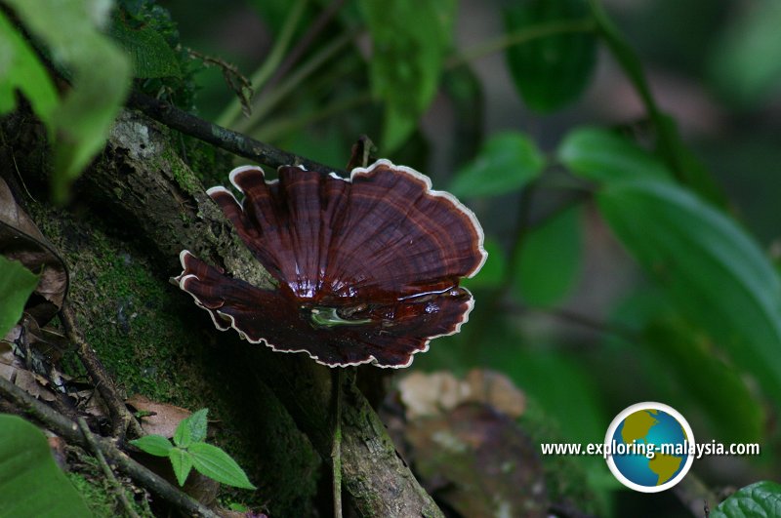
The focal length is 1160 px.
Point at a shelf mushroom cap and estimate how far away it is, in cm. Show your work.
Position in the image: (343, 262)
Edge pixels: (182, 262), (483, 262)
Apparent size = 483 - 182 = 301 px
Real size ≈ 9.2 cm
Depth = focal length · real size / apparent size = 1160 · 9.2 / 301 = 35.5 cm
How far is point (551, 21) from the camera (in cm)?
66.5
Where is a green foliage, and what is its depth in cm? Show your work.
Position in the image: (194, 453)
Edge pixels: (146, 435), (255, 488)
Apparent size = √((255 - 146)² + (488 - 435)²) = 121 px
Real size ≈ 3.3 cm
Depth = focal length · real size / apparent size = 1160 · 3.3 / 121 = 31.6 cm
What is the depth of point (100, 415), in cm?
33.5
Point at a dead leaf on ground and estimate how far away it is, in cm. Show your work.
Position in the image: (459, 392)
Edge pixels: (398, 391), (525, 396)
Apparent size = √((525 - 398)² + (396 - 391)²) = 127 px
Real size ≈ 5.2 cm
Depth = focal length · real size / apparent size = 1160 · 5.2 / 127 = 47.5 cm
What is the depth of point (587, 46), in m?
0.674
